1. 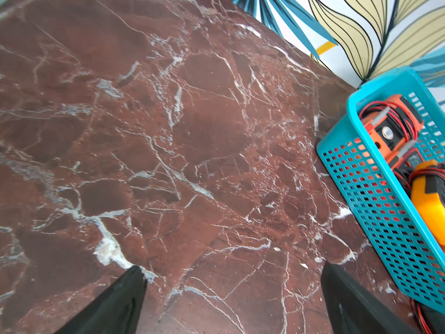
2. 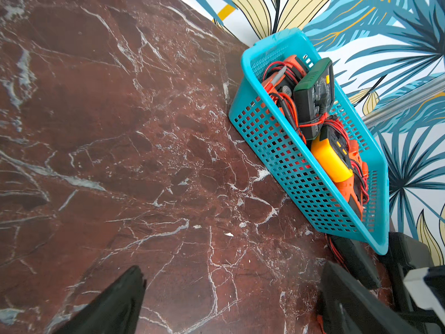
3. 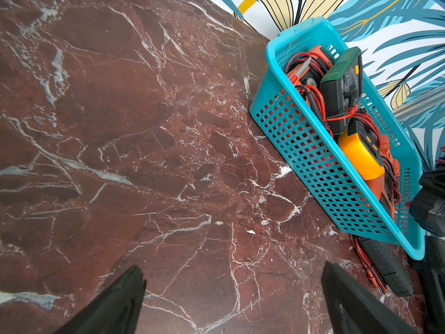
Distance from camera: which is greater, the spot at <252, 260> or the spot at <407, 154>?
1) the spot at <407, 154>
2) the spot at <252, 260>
1)
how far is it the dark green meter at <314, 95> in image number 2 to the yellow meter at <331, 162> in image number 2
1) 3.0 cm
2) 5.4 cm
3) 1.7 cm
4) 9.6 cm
4)
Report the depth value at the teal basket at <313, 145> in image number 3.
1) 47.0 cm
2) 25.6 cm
2)
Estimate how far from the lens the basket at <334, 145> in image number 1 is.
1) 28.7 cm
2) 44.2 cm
1)
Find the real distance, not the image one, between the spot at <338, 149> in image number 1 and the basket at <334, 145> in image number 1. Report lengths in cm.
0.9 cm.
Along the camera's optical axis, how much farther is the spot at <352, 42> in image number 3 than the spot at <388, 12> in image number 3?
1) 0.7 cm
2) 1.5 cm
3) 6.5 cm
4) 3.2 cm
3)
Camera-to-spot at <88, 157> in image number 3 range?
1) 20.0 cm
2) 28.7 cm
1)
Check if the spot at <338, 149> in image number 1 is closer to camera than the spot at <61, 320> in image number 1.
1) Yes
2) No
2)
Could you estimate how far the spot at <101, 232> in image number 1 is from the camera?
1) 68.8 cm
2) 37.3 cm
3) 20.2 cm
3)
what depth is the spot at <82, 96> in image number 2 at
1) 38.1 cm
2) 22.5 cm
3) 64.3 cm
2)
